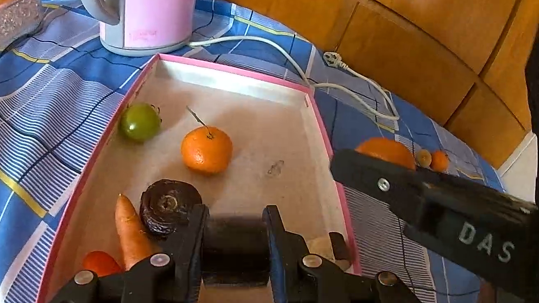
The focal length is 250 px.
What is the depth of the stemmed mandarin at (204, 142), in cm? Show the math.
Real size ≈ 3.9 cm
Endpoints: (183, 138), (233, 148)
Size in the image = √((233 − 183)² + (148 − 138)²) = 51 px
Depth = focal length × real size ÷ size in the image = 250 × 3.9 ÷ 51 = 19.1 cm
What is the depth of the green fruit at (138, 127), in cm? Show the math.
Real size ≈ 3.3 cm
Endpoints: (134, 142), (147, 103)
Size in the image = √((147 − 134)² + (142 − 103)²) = 41 px
Depth = focal length × real size ÷ size in the image = 250 × 3.3 ÷ 41 = 20.1 cm
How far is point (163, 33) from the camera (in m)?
0.30
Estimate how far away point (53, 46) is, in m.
0.29
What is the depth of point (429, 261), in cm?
19.3
